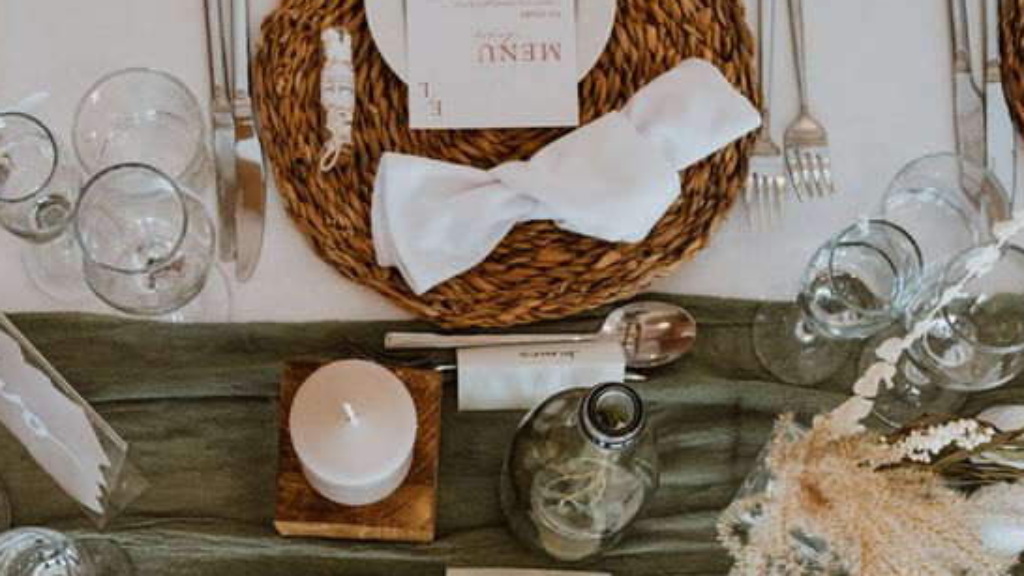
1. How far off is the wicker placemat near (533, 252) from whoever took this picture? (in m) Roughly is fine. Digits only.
1.2
